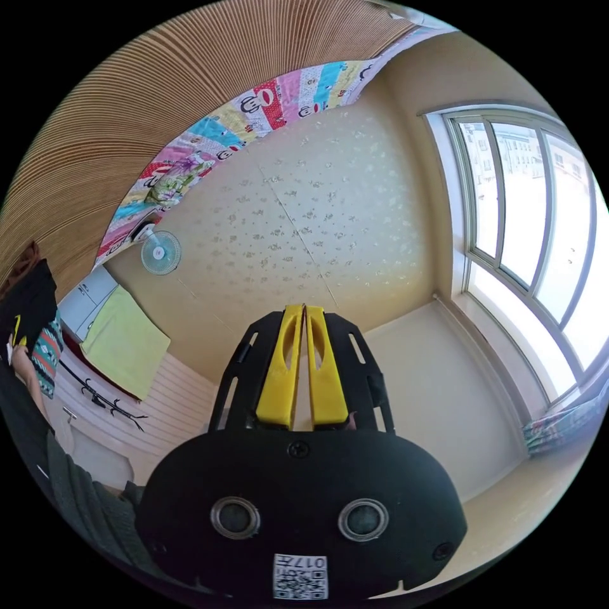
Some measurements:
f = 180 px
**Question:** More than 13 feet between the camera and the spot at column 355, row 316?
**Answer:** No.

